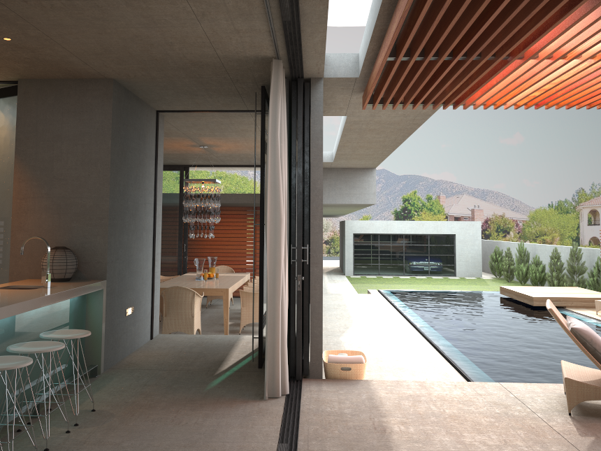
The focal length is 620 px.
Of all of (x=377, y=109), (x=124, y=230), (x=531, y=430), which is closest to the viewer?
(x=531, y=430)

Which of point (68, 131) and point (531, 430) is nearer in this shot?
point (531, 430)

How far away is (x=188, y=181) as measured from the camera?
11.6 metres

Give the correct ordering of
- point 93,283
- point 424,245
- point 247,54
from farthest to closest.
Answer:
point 424,245 → point 93,283 → point 247,54

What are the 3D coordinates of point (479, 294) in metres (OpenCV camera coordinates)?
(4.75, 1.82, 16.83)

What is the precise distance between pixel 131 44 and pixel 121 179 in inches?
76.7

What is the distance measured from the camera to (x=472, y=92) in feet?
19.6

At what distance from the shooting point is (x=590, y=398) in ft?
16.5

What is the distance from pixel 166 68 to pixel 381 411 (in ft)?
11.9

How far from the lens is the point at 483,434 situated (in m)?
4.60

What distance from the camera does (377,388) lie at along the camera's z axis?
19.1ft

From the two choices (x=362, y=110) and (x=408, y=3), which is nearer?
(x=408, y=3)

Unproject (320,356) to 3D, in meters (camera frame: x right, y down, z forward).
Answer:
(0.19, 1.26, 6.15)

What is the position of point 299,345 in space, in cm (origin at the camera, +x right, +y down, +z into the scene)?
(-1, 113, 598)

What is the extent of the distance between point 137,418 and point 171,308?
4.46 meters

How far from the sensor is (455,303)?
1481 cm

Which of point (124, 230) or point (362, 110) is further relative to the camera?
point (362, 110)

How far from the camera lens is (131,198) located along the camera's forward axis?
22.8 ft

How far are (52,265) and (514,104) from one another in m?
4.97

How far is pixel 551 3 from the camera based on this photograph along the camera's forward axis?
368cm

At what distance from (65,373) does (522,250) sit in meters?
24.0

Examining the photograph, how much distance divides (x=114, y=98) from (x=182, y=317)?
155 inches

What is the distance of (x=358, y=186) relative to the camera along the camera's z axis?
1580 cm
